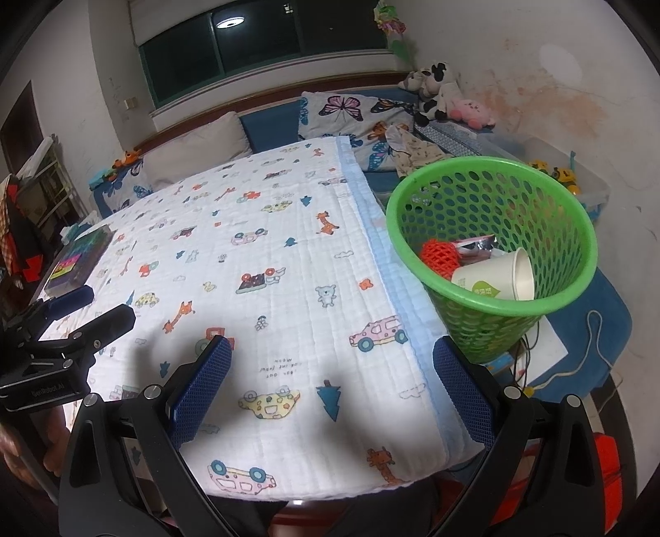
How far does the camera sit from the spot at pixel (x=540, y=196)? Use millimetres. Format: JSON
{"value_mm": 264}
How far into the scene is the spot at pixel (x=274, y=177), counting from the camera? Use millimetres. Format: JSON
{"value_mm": 466}
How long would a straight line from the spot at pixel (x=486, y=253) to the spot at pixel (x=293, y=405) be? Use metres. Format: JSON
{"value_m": 0.345}
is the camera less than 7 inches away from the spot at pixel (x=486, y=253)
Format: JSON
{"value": false}
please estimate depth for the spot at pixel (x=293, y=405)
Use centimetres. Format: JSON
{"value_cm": 16.8}
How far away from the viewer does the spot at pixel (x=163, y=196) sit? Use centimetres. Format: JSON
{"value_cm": 56.4}
